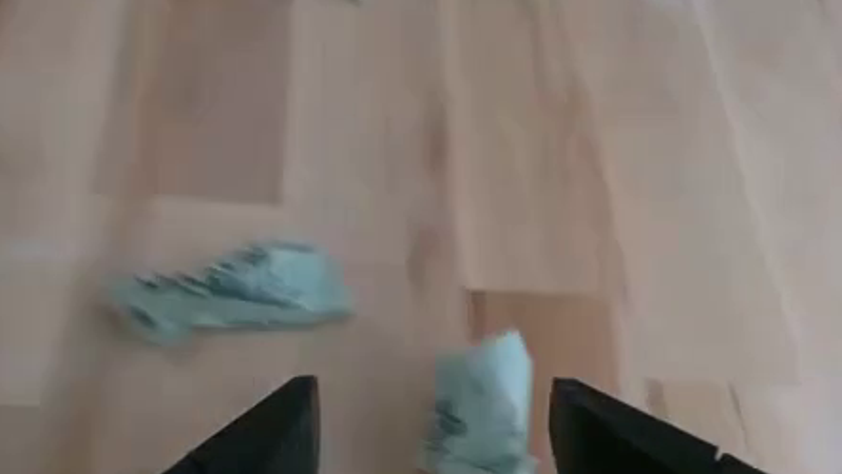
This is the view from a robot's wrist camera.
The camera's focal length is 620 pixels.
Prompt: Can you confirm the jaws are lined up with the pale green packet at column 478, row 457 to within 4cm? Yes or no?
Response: Yes

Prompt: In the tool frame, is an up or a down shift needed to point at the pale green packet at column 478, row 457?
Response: Down

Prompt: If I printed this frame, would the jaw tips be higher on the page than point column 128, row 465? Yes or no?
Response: Yes

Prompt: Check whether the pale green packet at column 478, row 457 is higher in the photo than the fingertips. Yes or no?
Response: No

